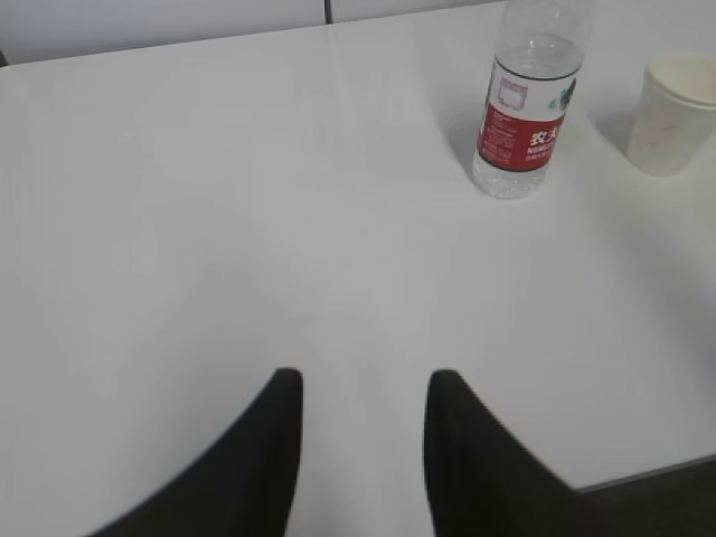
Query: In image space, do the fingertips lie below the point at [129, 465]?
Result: No.
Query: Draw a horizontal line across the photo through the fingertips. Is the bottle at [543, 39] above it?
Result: Yes.
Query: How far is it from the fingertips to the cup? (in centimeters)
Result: Approx. 43.3 centimeters.
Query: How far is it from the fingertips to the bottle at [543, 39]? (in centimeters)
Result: Approx. 33.2 centimeters.
